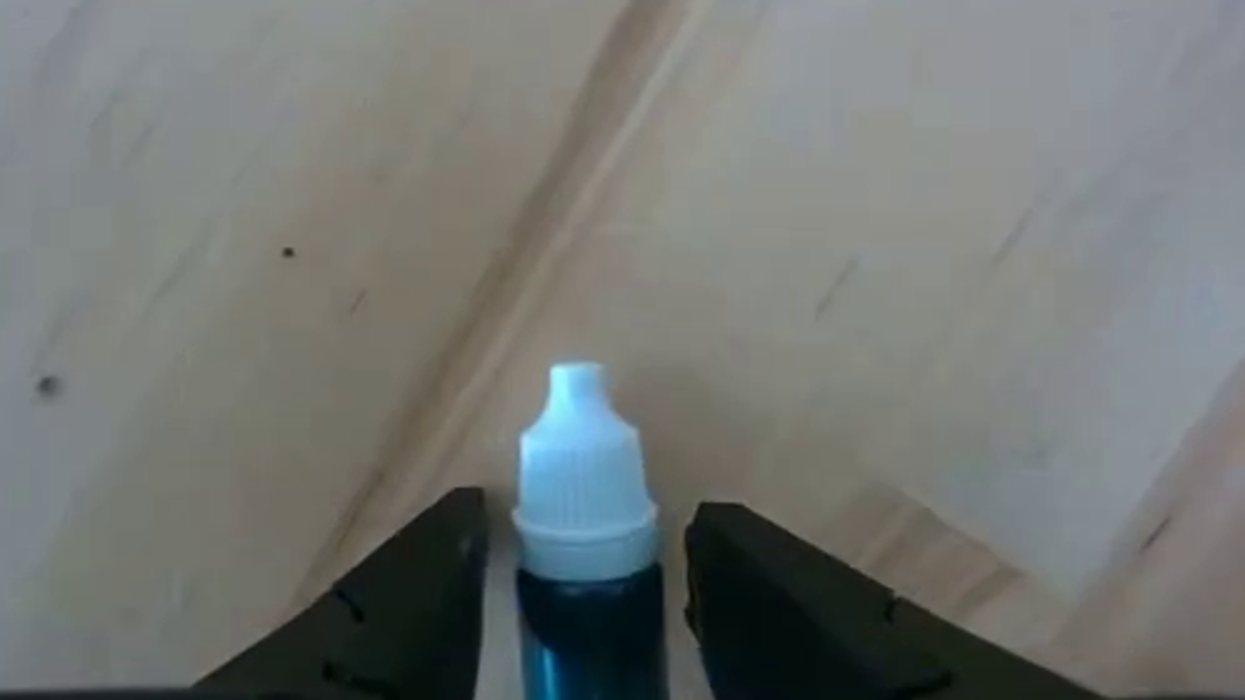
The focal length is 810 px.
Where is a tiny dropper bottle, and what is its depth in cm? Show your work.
Position in the image: (591, 586)
Edge pixels: (521, 566), (656, 558)
Size in pixels = √((656 - 521)² + (566 - 558)²) = 135 px
True size ≈ 1.5 cm
Depth = focal length × true size / size in pixels = 810 × 1.5 / 135 = 9.0 cm
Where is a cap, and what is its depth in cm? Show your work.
Position in the image: (586, 511)
Edge pixels: (586, 363), (586, 578)
Size in pixels = 578 - 363 = 215 px
True size ≈ 2.5 cm
Depth = focal length × true size / size in pixels = 810 × 2.5 / 215 = 9.4 cm
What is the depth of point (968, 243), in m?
0.103
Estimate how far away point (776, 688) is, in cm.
7.8
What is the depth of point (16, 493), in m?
0.096
